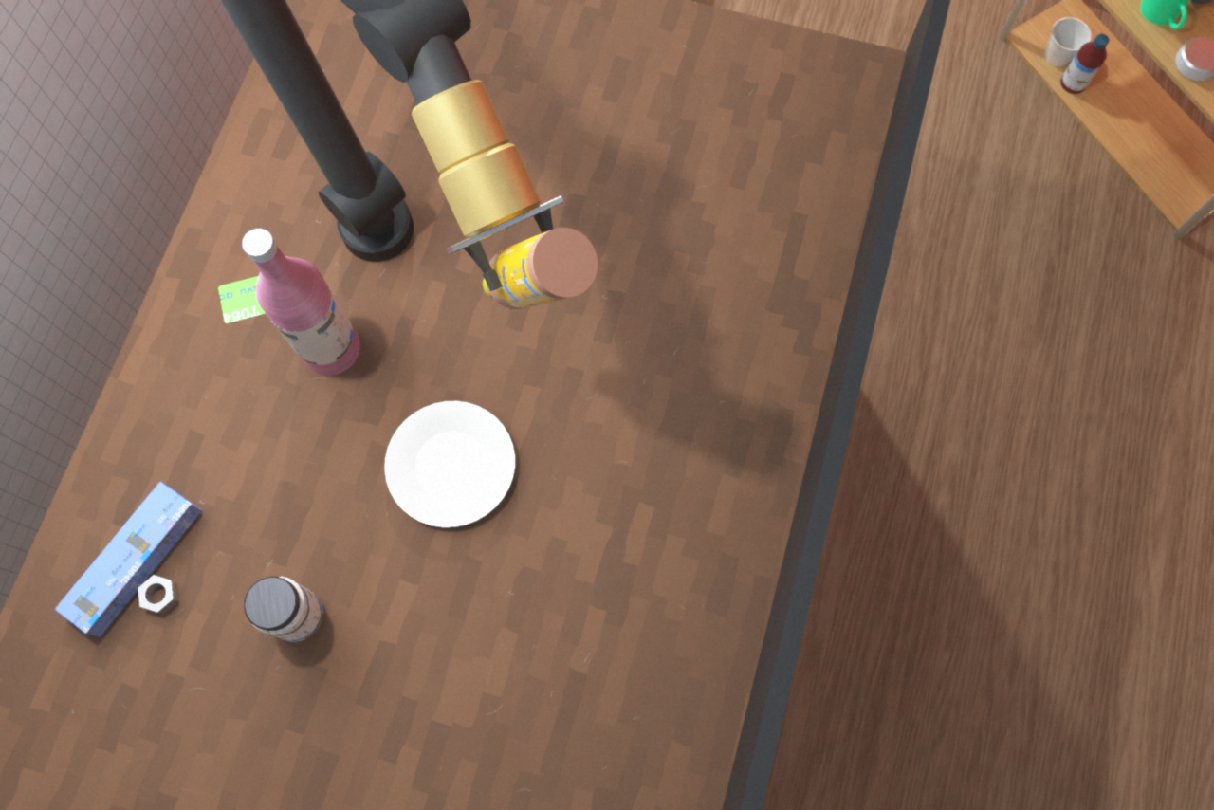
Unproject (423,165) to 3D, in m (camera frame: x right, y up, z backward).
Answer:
(-0.249, 0.325, -1.492)

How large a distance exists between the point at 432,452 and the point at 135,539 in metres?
0.360

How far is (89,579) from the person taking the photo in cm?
128.3

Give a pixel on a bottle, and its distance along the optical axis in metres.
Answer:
[543,269], 0.958 metres

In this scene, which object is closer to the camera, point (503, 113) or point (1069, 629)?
point (503, 113)

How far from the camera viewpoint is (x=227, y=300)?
1.432 meters

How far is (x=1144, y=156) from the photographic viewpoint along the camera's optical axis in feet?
8.261

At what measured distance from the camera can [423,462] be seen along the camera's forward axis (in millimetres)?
1359

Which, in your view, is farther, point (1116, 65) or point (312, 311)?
point (1116, 65)

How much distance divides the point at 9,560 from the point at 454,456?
0.836 m

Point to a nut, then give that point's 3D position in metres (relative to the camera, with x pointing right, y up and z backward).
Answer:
(149,590), at (-0.543, -0.220, -1.305)

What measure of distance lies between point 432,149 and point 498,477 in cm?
46.6

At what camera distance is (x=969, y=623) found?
2206 millimetres

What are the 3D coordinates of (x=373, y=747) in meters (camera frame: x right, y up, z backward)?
(-0.268, -0.393, -1.259)

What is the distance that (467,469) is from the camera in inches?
53.36

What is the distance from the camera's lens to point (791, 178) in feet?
4.856

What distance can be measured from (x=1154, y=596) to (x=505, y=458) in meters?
1.541

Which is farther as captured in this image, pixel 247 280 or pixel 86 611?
pixel 247 280

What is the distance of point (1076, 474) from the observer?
2298 mm
